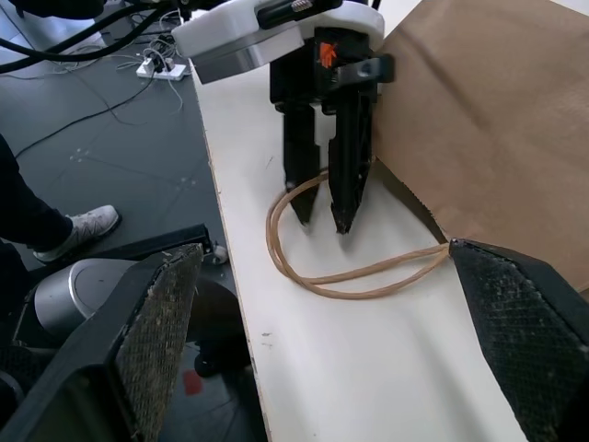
Estimate the distance that separates the spot at pixel 230,102 and the spot at pixel 504,345. [cm]
30.5 cm
I want the depth gap: how far behind the spot at pixel 504,345 is the spot at pixel 230,102? [cm]
25.5 cm
Tell me the distance between the spot at pixel 15,346 and the spot at pixel 467,407. [cm]
35.1 cm
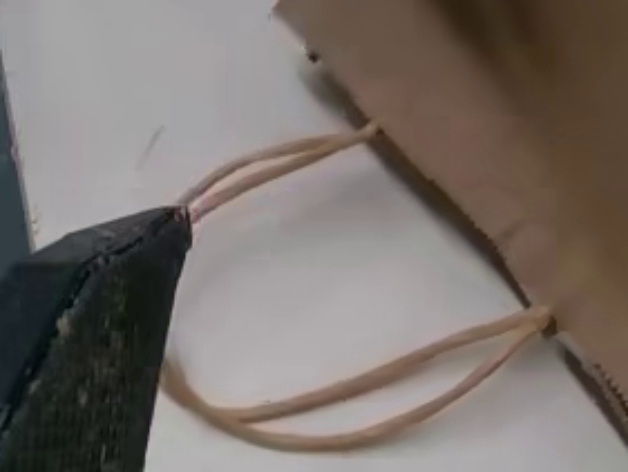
Estimate the distance that separates the spot at pixel 83,115 and the spot at pixel 405,50. [cm]
12.0 cm
Tell me the distance between the spot at pixel 135,332 and the spot at pixel 242,30. [cm]
26.3 cm
